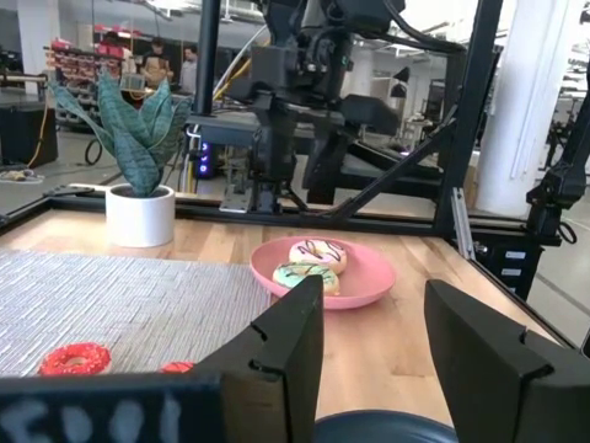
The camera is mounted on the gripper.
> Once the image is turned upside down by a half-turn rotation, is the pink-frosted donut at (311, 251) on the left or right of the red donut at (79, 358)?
Left.
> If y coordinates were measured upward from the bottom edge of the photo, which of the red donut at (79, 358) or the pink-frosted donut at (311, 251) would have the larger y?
The pink-frosted donut.
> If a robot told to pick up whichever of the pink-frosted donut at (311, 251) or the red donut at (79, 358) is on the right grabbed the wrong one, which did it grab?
The red donut.
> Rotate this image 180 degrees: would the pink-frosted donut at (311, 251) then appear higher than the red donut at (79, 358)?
No.
